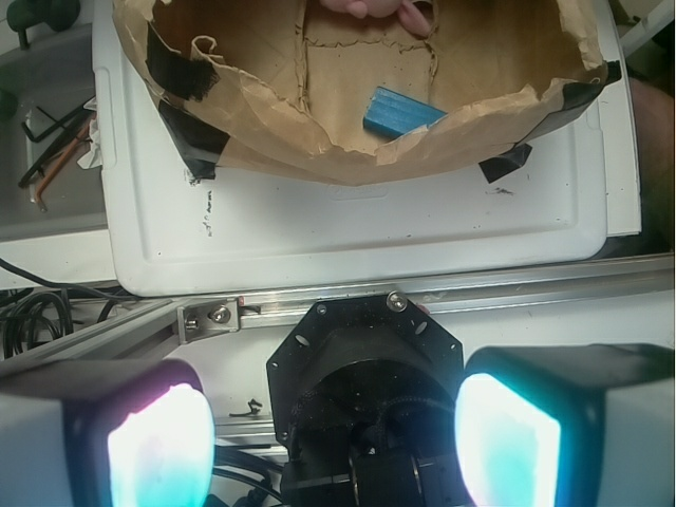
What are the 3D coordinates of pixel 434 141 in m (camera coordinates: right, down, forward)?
(0.052, -0.054, 0.158)

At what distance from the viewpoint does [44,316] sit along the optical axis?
1.013 feet

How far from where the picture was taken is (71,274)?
0.32 meters

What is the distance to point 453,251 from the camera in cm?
28.5

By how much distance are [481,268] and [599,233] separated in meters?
0.11

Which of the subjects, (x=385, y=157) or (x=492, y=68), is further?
(x=492, y=68)

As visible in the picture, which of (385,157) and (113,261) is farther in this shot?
(113,261)

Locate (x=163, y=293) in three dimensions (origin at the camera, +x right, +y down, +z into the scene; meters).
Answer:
(-0.136, 0.030, 0.297)

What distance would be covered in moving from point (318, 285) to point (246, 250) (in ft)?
0.22

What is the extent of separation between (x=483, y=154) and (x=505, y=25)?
0.502 ft

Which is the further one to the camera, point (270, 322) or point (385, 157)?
point (270, 322)

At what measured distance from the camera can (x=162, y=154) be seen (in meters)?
0.29

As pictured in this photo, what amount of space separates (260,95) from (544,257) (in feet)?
0.84

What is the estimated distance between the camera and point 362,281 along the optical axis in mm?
291

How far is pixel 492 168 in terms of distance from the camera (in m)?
0.28

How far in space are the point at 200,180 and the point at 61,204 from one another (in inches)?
6.80

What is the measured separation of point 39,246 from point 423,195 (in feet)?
1.20

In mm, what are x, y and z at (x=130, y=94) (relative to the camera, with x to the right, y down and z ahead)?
(-165, -142, 290)

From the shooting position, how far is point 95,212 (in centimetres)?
33.9

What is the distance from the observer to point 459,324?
0.29 m

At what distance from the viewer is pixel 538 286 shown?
0.28 m
